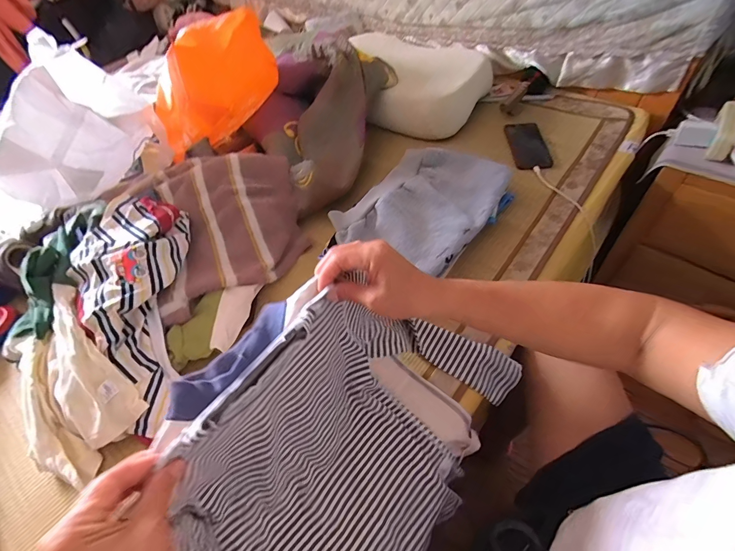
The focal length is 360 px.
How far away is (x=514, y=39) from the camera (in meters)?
0.95

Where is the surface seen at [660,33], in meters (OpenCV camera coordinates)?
(0.631, -0.523, 0.784)

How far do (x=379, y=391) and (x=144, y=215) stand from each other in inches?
19.02

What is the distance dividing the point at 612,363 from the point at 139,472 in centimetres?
42.9

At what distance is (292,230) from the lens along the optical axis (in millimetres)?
706

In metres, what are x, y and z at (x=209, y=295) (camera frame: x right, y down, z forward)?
(-0.256, 0.033, 0.592)

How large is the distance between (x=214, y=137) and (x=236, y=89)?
118mm

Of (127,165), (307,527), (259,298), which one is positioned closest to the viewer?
(307,527)

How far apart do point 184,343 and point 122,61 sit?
1454 mm

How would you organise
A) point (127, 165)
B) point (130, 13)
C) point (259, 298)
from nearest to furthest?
point (259, 298)
point (127, 165)
point (130, 13)

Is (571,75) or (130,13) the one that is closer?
(571,75)

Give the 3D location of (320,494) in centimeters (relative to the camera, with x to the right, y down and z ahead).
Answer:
(-5.5, 25.8, 42.7)

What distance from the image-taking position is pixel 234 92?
0.80 metres

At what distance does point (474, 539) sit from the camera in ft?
2.60

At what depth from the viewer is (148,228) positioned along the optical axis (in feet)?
1.90

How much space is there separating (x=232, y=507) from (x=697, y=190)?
98.2 centimetres

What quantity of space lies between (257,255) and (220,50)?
44.1 cm

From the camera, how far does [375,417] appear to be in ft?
1.54

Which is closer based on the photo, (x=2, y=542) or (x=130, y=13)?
(x=2, y=542)

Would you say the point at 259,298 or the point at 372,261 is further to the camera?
the point at 259,298

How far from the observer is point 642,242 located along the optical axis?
0.83 meters

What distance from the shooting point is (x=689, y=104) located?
0.90m

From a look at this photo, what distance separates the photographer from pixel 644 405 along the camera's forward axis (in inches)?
19.36
